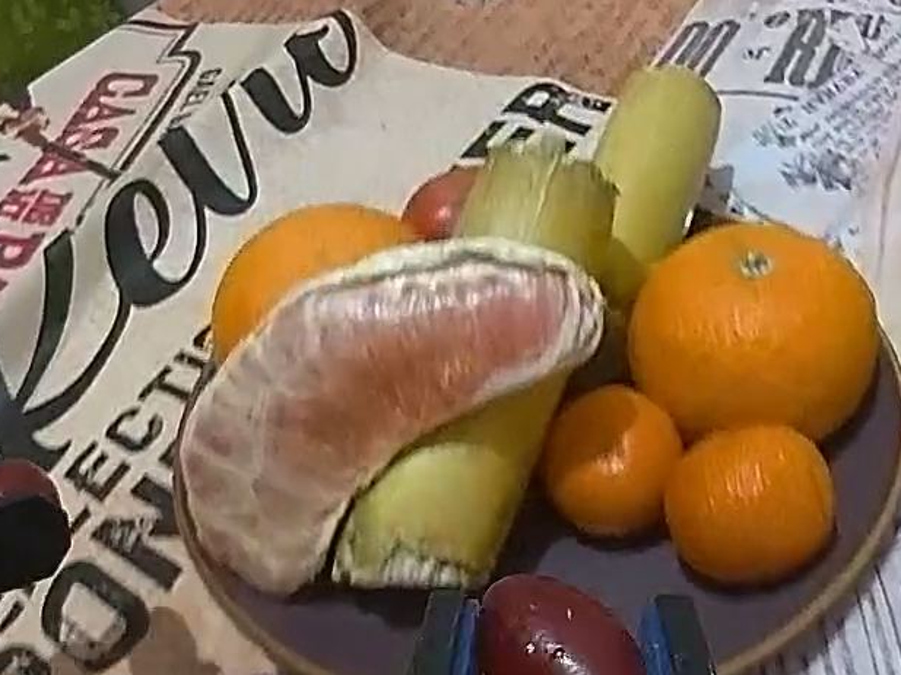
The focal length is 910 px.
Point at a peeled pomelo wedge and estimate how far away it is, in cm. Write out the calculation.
Pixel: (411, 338)
Endpoints: (297, 287), (418, 439)
Apparent size = √((418 − 297)² + (439 − 287)²) = 194 px
Physical size ≈ 4.1 cm
Distance = focal length × physical size / apparent size = 910 × 4.1 / 194 = 19.2 cm
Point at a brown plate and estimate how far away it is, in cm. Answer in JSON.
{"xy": [338, 640], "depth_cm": 19.1}
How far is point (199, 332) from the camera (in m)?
0.301
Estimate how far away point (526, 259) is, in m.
0.181
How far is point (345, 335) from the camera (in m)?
0.181
